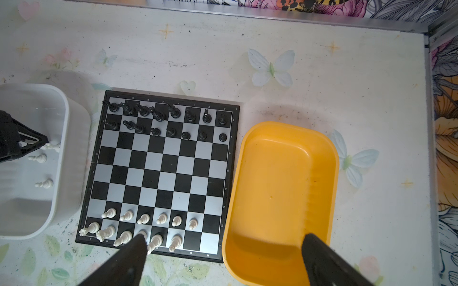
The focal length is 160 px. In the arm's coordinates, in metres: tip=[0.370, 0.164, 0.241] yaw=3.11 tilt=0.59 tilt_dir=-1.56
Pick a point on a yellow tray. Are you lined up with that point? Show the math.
Yellow tray: at (285, 181)
Where the gripper would land: (226, 193)
Offset right in the picture ≈ 0.118 m
Offset up in the picture ≈ 0.021 m
Picture right, in the arm's axes = (cos(yaw), sin(yaw)) = (cos(3.11), sin(3.11)) = (-1.000, 0.032)
Picture up, in the arm's axes = (-sin(yaw), cos(yaw)) = (-0.032, -1.000)
Move = offset right × picture right + offset up × picture up = 0.118 × (-1.000, 0.032) + 0.021 × (-0.032, -1.000) = (-0.119, -0.017) m
Goal = tip + move = (0.370, 0.164) + (-0.119, -0.017) = (0.251, 0.147) m
Distance to move = √((-0.119)² + (-0.017)²) = 0.120 m
Lined up (within 0.02 m)? 0.120 ≥ 0.02, so no
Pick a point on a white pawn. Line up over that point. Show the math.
White pawn: at (93, 228)
Where the gripper would land: (226, 193)
Offset right in the picture ≈ -0.244 m
Offset up in the picture ≈ -0.056 m
Picture right, in the arm's axes = (cos(yaw), sin(yaw)) = (cos(3.11), sin(3.11)) = (-1.000, 0.032)
Picture up, in the arm's axes = (-sin(yaw), cos(yaw)) = (-0.032, -1.000)
Move = offset right × picture right + offset up × picture up = -0.244 × (-1.000, 0.032) + (-0.056) × (-0.032, -1.000) = (0.246, 0.048) m
Goal = tip + move = (0.370, 0.164) + (0.246, 0.048) = (0.616, 0.212) m
Distance to move = √(0.246² + 0.048²) = 0.251 m
Lined up before moving (within 0.02 m)? 0.251 ≥ 0.02, so no
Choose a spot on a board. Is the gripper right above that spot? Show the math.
Board: at (153, 175)
Where the gripper would land: (226, 193)
Offset right in the picture ≈ -0.142 m
Offset up in the picture ≈ 0.035 m
Picture right, in the arm's axes = (cos(yaw), sin(yaw)) = (cos(3.11), sin(3.11)) = (-1.000, 0.032)
Picture up, in the arm's axes = (-sin(yaw), cos(yaw)) = (-0.032, -1.000)
Move = offset right × picture right + offset up × picture up = -0.142 × (-1.000, 0.032) + 0.035 × (-0.032, -1.000) = (0.141, -0.040) m
Goal = tip + move = (0.370, 0.164) + (0.141, -0.040) = (0.511, 0.124) m
Distance to move = √(0.141² + (-0.040)²) = 0.147 m
Lined up (within 0.02 m)? 0.147 ≥ 0.02, so no
